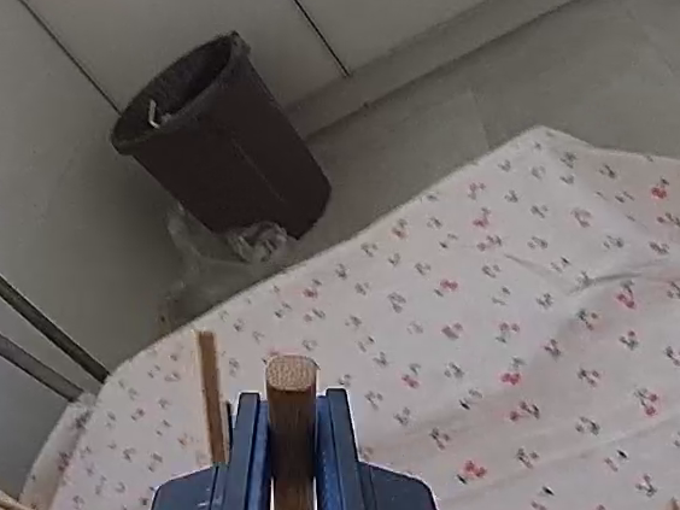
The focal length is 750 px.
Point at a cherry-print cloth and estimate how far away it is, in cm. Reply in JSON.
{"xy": [550, 340], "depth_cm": 43.5}
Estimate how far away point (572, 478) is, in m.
0.37
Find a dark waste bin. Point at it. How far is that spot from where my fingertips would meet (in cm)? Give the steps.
Where the fingertips would meet: pixel (299, 441), depth ≈ 12.9 cm
Dark waste bin: pixel (209, 128), depth ≈ 104.8 cm
Ahead = object depth − fingertip depth = 104.8 − 12.9 = 91.9 cm
Right of the fingertips ≈ -12.1 cm
Down from the fingertips ≈ -19.0 cm
Total distance = √(ahead² + right² + down²) = √(91.9² + (-12.1)² + (-19.0)²) = 94.6 cm
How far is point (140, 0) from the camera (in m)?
1.21
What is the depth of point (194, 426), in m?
0.58
